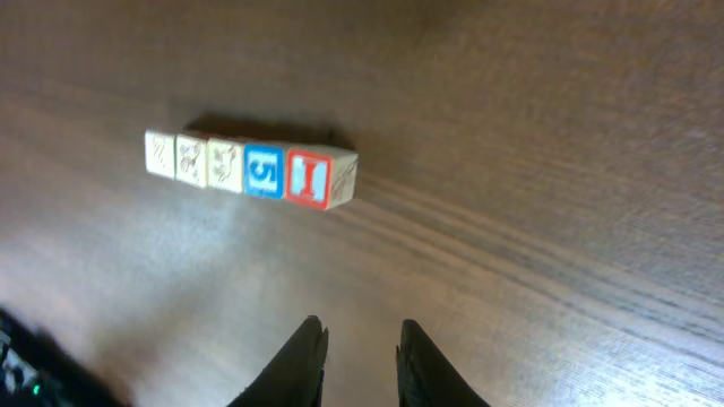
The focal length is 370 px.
- What 3D move, in the hand's own frame, puts the fingertips on the cube at pixel (x=320, y=165)? Roughly is fine. Use a full sentence.
- In gripper coordinates, the offset from the fingertips to the cube at pixel (x=320, y=165) is 0.02 meters left, 0.01 meters up and 0.12 meters forward.
- Is the pale wooden block at pixel (x=160, y=140) sitting left or right of the fingertips? Use a full sentence.
- To reach the pale wooden block at pixel (x=160, y=140), the hand has to go left.
- What depth does the camera see the pale wooden block at pixel (x=160, y=140) at? Roughly is fine. Use a full sentence.
- The photo places the pale wooden block at pixel (x=160, y=140) at a depth of 0.25 meters.
